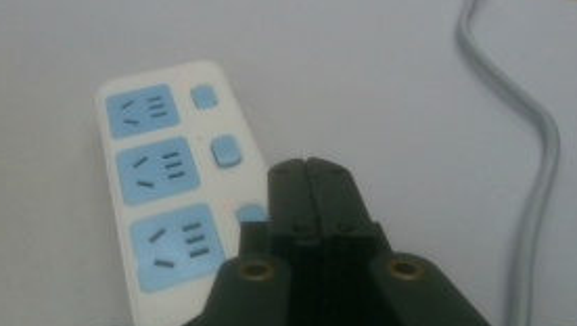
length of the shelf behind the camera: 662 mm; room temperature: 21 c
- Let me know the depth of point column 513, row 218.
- About 23.7 centimetres from the camera.
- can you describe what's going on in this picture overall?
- a black gripper reaches in from the bottom of the frame with its jaws closed, over a plain greyish surface. a white power strip with blue socket panels and blue switches lies to the left, and a grey cable curves down the right side.
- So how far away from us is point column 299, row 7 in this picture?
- The camera is 35.2 centimetres from point column 299, row 7.
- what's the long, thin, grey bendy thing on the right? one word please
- cable
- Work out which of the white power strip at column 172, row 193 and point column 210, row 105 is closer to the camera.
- Should be the white power strip at column 172, row 193.
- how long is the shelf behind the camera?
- the shelf behind the camera is 662 mm long.
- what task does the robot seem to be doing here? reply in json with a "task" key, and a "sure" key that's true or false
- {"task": "possibly reaching toward the power strip or pressing one of its switches", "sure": false}
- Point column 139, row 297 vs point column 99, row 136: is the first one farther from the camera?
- no
